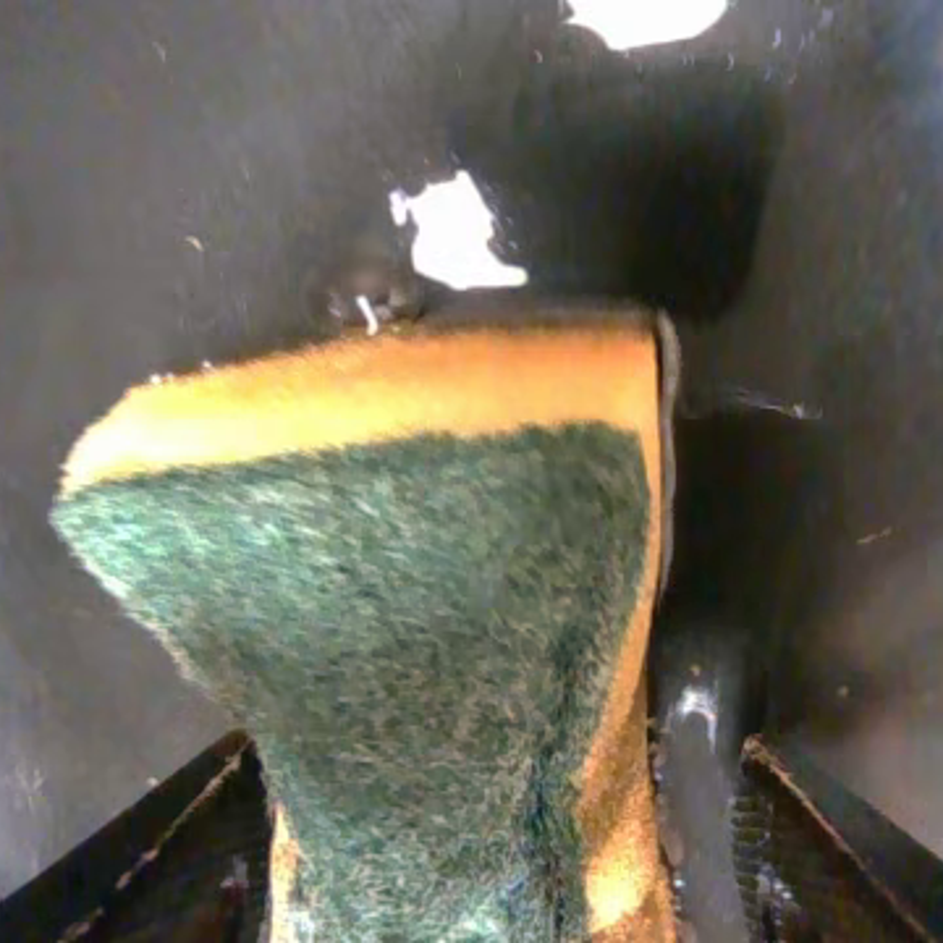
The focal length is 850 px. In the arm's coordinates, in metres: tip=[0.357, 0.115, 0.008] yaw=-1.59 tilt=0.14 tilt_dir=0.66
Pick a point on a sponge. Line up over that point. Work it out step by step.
Sponge: at (430, 653)
Going straight down, the gripper lands at: (498, 780)
Gap right in the picture ≈ -0.004 m
Gap up in the picture ≈ 0.024 m
Picture right, in the arm's axes = (cos(yaw), sin(yaw)) = (cos(-1.59), sin(-1.59)) = (-0.019, -1.000)
Picture up, in the arm's axes = (-sin(yaw), cos(yaw)) = (1.000, -0.019)
Move = gap right * picture right + gap up * picture up = -0.004 * (-0.019, -1.000) + 0.024 * (1.000, -0.019) = (0.024, 0.004) m
New position = tip + move = (0.357, 0.115) + (0.024, 0.004) = (0.381, 0.119) m
Length of the move = sqrt(0.024^2 + 0.004^2) = 0.024 m
Lined up already (within 0.02 m)? 0.024 >= 0.02, so no
